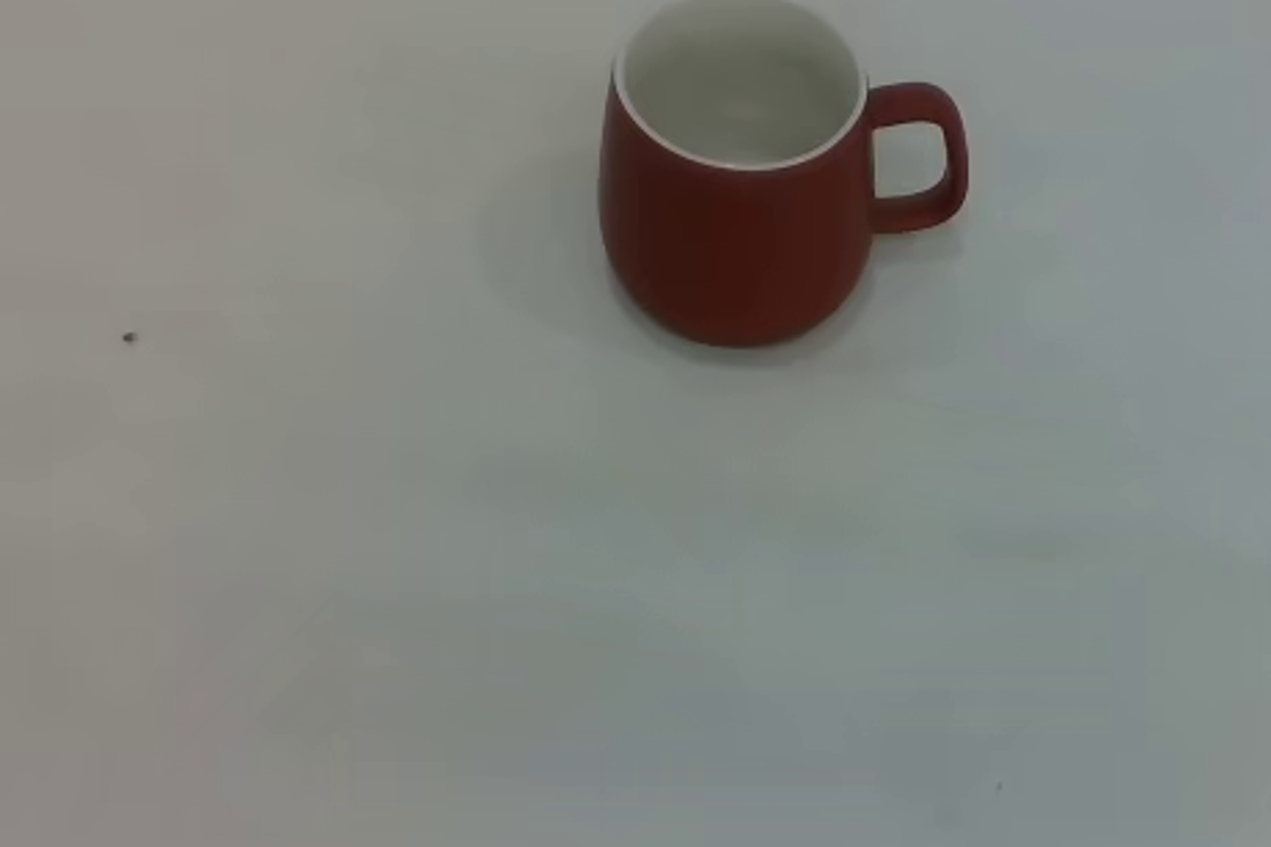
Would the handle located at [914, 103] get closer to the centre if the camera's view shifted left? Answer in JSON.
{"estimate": "no"}

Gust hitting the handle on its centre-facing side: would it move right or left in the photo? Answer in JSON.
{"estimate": "right"}

